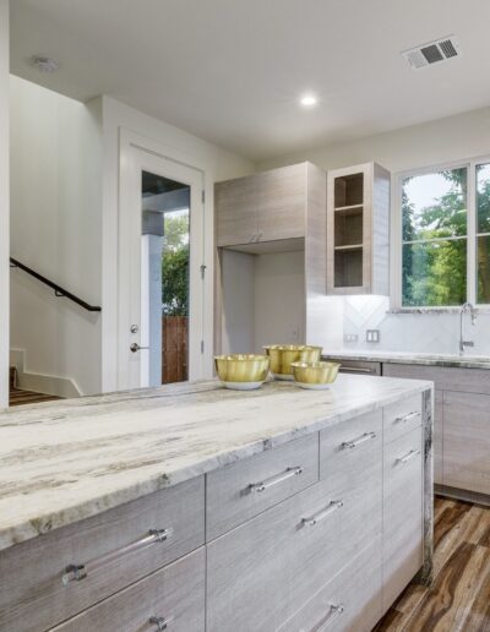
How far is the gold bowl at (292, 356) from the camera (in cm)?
201.4
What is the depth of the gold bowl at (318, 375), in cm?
178.2
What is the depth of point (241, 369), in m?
1.766
